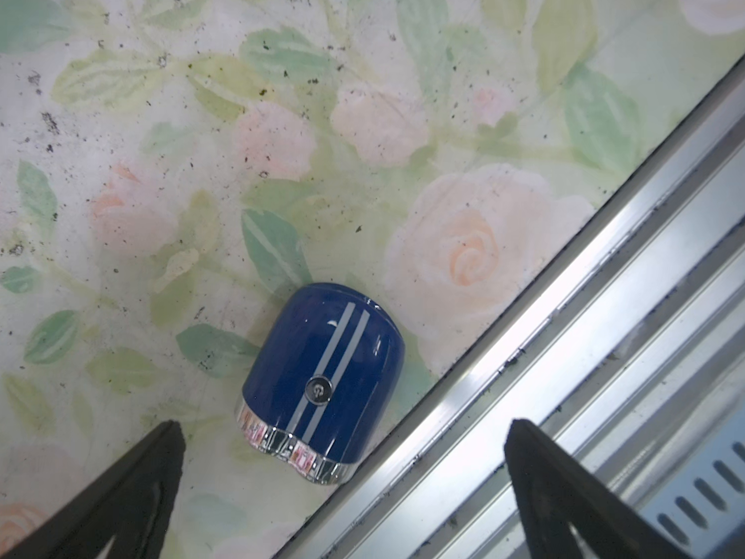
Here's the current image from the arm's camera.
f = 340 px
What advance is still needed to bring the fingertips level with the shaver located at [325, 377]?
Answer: 1 inch
